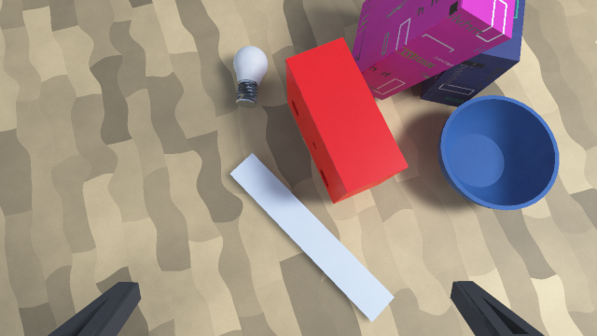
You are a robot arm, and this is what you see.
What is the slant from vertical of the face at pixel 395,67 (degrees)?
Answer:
0 deg.
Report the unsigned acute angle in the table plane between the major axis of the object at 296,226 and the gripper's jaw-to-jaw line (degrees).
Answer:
45 deg.
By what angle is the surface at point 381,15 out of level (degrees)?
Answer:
68 deg.
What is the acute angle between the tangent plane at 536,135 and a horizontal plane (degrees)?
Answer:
74 deg.
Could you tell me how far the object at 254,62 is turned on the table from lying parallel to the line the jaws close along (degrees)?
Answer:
86 deg.
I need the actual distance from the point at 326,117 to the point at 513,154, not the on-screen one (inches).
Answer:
7 inches.
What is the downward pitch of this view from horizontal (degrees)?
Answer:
78 deg.
